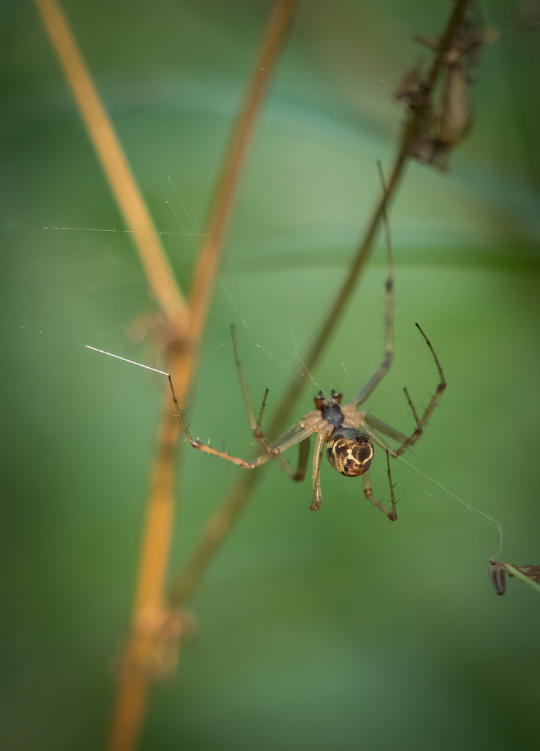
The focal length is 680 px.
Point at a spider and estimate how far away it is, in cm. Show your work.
Position in the image: (335, 425)
Opposite edges: (207, 453), (444, 381)
Apparent size = sqrt((444 - 207)**2 + (453 - 381)**2) = 248 px
Actual size ~ 1.5 cm
Depth = focal length * actual size / apparent size = 680 * 1.5 / 248 = 4.1 cm
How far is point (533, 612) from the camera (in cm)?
4.3
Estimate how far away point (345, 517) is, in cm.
4.7
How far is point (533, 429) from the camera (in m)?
0.048
